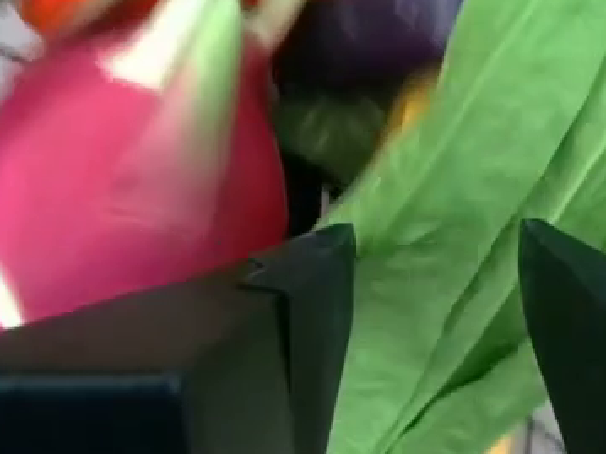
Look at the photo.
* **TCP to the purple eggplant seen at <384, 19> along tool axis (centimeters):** 9
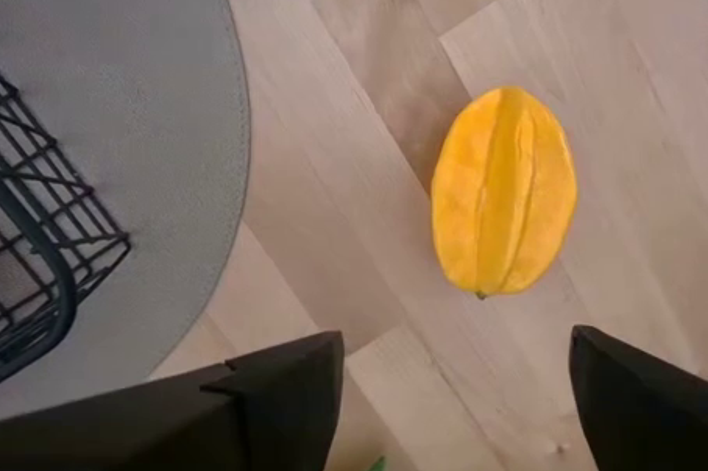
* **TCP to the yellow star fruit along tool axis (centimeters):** 13
